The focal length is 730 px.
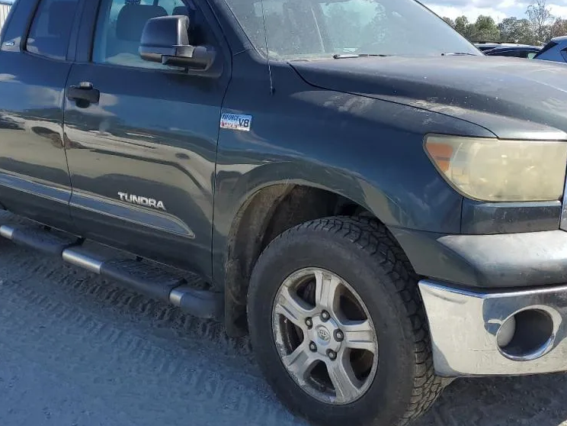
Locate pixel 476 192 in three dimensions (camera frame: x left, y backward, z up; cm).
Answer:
(-67, -253, 7)

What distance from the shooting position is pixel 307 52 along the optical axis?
3.44 m

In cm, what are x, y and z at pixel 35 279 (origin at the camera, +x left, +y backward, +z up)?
(171, -513, -46)

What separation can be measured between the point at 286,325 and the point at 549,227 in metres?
1.17

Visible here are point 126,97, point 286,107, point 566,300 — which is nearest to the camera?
point 566,300

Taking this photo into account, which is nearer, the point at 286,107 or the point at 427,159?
the point at 427,159

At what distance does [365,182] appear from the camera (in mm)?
2712

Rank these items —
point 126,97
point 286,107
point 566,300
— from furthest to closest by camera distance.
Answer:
point 126,97 > point 286,107 > point 566,300

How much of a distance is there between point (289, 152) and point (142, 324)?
1.77 meters

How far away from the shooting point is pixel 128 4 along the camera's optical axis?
401cm

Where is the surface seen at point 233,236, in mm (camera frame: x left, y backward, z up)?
(225, -3325, -105)

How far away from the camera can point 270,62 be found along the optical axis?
3.22 m

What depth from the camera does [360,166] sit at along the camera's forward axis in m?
2.73

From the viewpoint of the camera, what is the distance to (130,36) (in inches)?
153

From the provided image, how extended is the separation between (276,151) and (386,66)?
24.4 inches

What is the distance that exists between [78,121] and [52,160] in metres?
0.41

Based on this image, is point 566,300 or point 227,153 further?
point 227,153

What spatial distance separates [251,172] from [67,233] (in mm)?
1968

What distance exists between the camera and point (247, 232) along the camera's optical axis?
3368mm

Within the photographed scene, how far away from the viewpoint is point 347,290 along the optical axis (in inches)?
114

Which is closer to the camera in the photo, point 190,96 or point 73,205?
point 190,96

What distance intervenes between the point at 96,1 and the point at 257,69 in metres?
1.45

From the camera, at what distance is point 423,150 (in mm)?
2595
